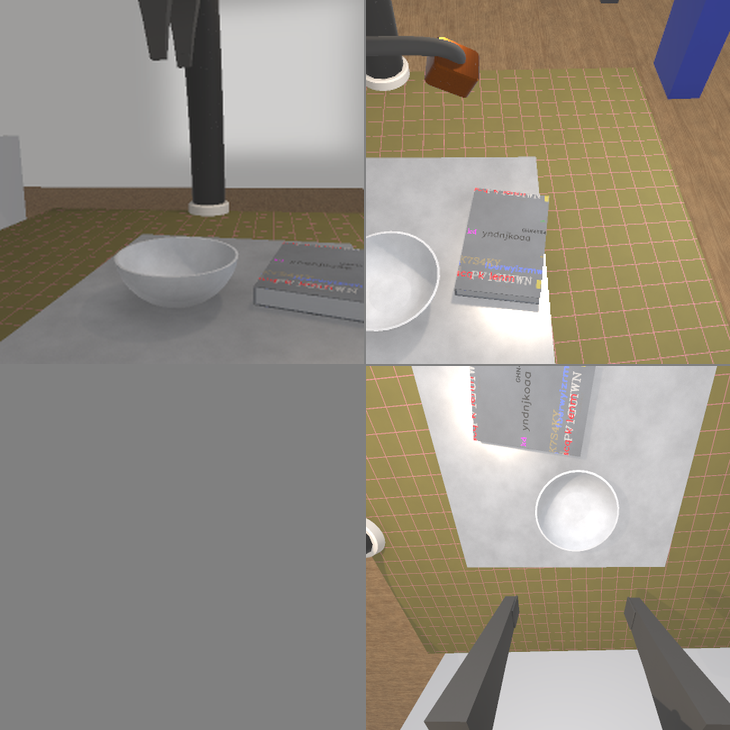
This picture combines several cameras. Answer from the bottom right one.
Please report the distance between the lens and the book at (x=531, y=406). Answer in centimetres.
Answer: Roughly 29.0 cm from the viewpoint.
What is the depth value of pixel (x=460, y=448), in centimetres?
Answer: Pixel (x=460, y=448) sits about 34.5 cm away.
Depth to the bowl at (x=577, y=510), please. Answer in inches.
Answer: It's about 14.6 in away.
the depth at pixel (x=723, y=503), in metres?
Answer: Looks like 0.343 m.
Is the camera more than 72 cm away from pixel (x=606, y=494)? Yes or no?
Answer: no
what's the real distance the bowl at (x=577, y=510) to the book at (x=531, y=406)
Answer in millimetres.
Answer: That's roughly 177 mm.
